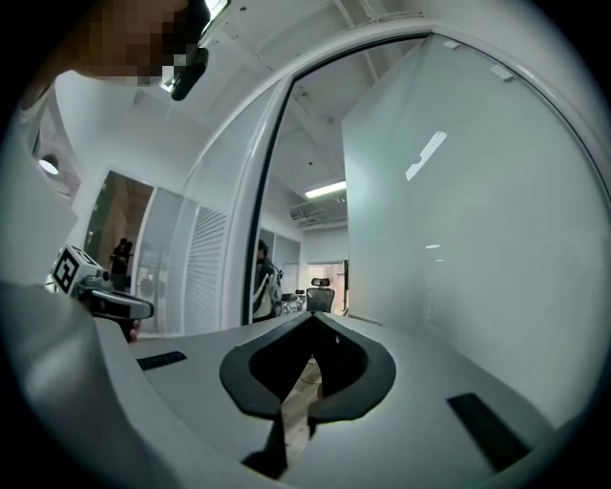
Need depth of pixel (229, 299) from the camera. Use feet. 1.0 ft
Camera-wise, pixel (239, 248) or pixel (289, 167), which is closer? pixel (239, 248)
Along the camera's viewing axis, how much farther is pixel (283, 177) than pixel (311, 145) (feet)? 2.7 ft
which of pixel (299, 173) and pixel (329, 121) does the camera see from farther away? pixel (299, 173)
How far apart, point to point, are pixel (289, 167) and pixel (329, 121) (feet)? 4.4 ft
